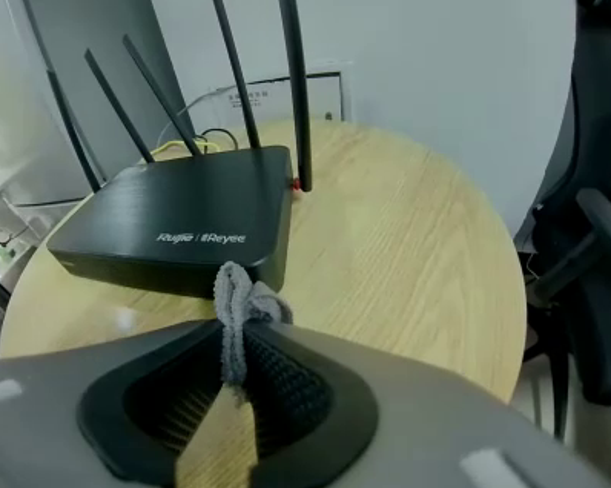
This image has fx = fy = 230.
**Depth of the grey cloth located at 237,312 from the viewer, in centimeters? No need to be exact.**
About 11 centimeters.

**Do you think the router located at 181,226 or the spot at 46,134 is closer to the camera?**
The router located at 181,226, by the look of it.

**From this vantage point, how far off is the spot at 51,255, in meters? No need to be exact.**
Approximately 0.19 meters.

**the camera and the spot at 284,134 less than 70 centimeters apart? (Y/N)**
Y

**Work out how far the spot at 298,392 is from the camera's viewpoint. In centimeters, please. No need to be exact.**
Maybe 7 centimeters.

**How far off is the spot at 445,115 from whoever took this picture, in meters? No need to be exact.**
Depth: 0.40 meters.

